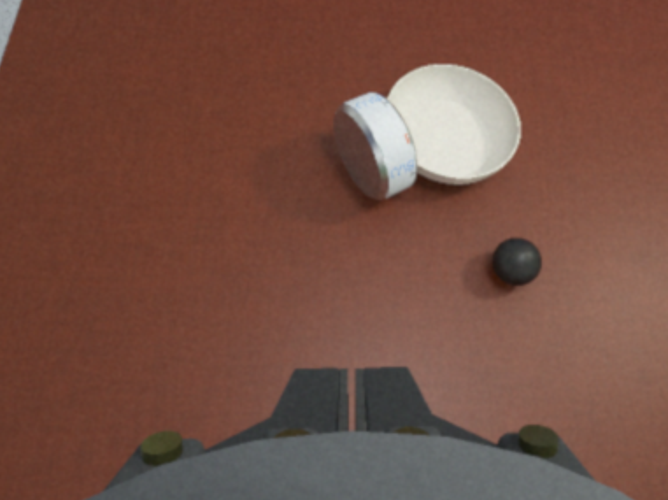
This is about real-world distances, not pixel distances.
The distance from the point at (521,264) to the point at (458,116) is 167 millimetres.
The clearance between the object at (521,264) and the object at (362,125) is 87 millimetres.
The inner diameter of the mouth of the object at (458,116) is 119 millimetres.
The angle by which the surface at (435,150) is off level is 0 deg.
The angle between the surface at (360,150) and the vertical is 0 deg.
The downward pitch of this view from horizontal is 67 deg.
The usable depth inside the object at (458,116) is 30 millimetres.
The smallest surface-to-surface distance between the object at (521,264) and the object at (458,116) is 56 millimetres.
